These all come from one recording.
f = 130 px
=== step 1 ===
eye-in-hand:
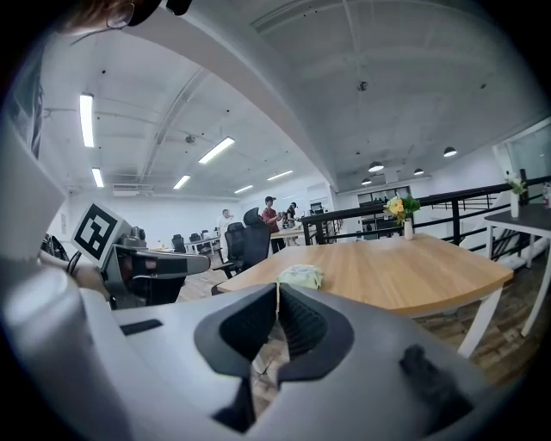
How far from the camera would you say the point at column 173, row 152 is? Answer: 320 centimeters
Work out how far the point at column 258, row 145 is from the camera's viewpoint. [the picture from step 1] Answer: 405 centimeters
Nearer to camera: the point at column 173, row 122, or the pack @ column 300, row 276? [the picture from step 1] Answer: the pack @ column 300, row 276
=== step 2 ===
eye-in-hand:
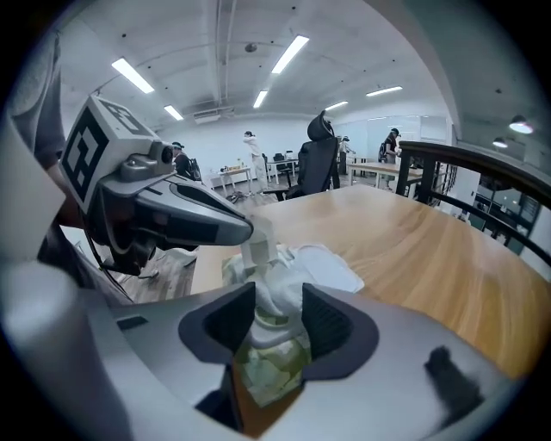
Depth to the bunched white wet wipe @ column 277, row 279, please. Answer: 12 centimeters
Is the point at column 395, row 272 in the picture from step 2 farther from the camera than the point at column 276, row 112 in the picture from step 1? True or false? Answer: false
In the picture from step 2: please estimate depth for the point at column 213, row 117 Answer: 387 centimeters
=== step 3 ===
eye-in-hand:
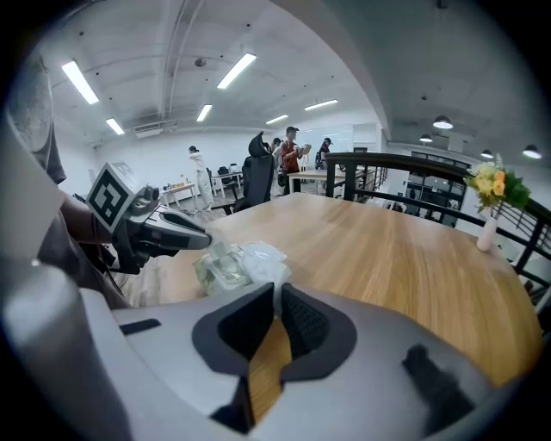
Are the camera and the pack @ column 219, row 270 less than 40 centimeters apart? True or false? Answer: true
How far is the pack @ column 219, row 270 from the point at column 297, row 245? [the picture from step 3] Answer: 21 centimeters
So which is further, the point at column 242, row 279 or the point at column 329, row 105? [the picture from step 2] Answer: the point at column 329, row 105
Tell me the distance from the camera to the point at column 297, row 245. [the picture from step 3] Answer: 35 centimeters
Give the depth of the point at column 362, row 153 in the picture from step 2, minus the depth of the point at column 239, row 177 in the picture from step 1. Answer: -160 centimeters
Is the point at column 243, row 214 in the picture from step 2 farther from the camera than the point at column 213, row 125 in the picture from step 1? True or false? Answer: false
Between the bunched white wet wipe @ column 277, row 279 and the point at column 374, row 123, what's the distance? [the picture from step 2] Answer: 620 centimeters
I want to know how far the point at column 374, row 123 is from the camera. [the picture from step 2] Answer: 352 centimeters
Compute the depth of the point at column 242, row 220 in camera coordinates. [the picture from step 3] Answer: 54 centimeters
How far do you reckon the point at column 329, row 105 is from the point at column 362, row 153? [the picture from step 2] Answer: 261 centimeters
